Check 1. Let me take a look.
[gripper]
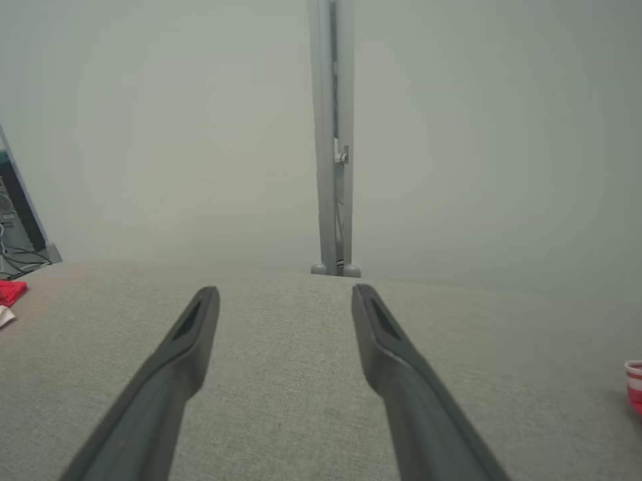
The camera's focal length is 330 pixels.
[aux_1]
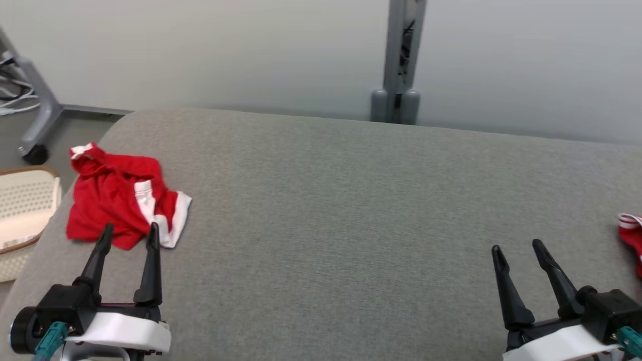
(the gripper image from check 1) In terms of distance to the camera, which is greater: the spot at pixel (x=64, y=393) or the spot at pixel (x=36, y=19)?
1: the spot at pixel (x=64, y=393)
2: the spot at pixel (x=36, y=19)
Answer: 2
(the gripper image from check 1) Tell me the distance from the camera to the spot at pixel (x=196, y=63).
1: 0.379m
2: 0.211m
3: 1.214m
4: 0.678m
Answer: 4
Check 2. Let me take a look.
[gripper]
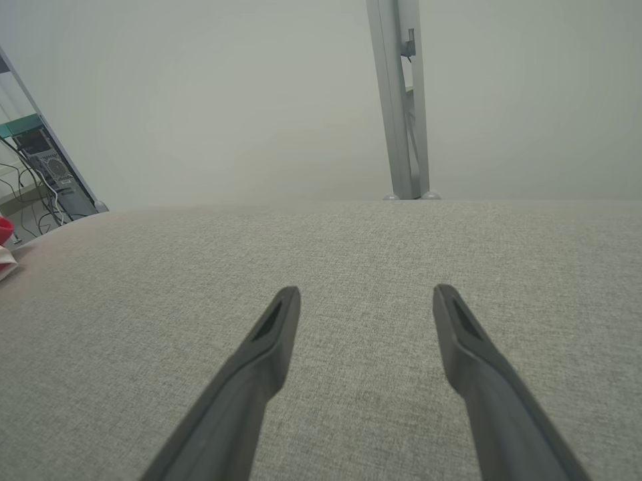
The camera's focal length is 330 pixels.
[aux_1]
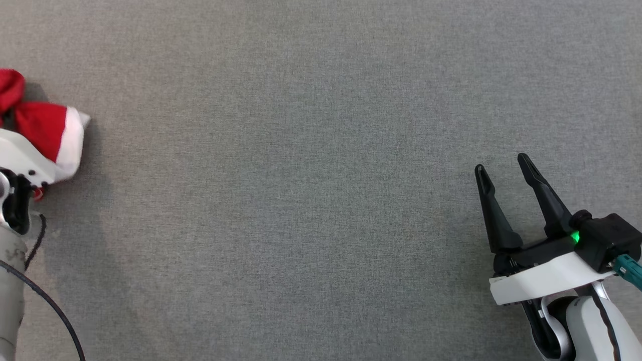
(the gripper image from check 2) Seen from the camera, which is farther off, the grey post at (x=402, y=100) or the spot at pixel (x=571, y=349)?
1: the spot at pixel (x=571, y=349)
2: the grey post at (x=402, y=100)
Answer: 2
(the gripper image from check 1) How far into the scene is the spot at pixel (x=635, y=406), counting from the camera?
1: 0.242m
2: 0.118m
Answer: 1
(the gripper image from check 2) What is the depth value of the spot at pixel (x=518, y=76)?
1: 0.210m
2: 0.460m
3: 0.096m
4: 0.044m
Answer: 2
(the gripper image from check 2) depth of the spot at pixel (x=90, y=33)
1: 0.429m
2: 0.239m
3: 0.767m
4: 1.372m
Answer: 3
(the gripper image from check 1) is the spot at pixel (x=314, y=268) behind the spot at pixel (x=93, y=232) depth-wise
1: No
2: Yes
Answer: 1
